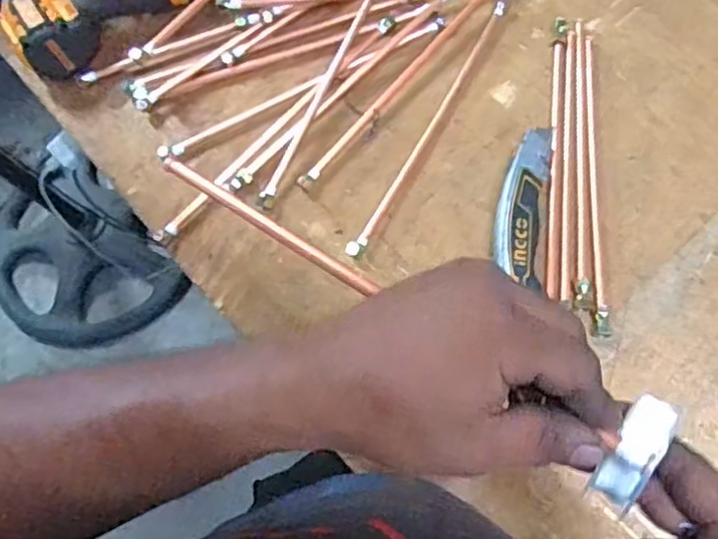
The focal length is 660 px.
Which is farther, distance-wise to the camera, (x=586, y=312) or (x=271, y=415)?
(x=586, y=312)

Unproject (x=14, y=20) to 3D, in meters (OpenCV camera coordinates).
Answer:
(-0.325, -0.240, 0.673)

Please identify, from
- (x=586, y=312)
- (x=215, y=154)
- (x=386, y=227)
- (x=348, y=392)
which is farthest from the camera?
(x=215, y=154)

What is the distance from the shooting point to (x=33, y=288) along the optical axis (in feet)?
5.22

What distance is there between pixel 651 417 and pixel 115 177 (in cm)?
53.5

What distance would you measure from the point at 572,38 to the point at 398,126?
194mm

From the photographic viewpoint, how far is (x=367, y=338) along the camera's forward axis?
251mm

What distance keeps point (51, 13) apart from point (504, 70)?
0.44 m

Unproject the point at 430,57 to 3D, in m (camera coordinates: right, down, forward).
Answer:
(0.072, -0.209, 0.638)

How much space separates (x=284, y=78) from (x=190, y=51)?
0.10 metres

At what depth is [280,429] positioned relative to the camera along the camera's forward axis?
257mm

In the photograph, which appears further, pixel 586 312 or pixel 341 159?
pixel 341 159

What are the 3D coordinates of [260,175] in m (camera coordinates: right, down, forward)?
(-0.089, -0.089, 0.627)

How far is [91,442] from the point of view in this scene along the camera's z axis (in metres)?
0.28

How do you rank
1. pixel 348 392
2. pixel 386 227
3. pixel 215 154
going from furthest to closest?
1. pixel 215 154
2. pixel 386 227
3. pixel 348 392

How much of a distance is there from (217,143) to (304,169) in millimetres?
97

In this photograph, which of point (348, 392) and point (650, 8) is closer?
point (348, 392)

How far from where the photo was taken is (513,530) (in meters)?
0.51

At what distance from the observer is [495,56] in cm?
63.5

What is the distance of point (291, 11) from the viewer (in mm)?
667

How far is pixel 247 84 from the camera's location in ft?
2.20

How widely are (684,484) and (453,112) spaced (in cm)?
43.3

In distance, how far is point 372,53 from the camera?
641mm
